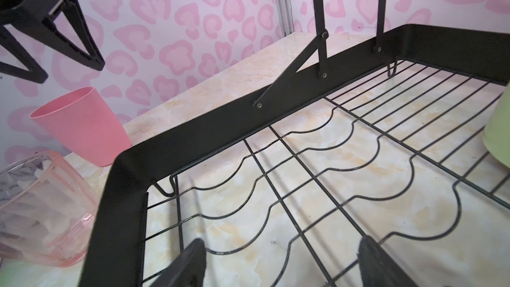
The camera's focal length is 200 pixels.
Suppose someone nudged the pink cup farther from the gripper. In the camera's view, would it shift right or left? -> Left
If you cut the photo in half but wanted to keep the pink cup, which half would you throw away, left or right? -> Right
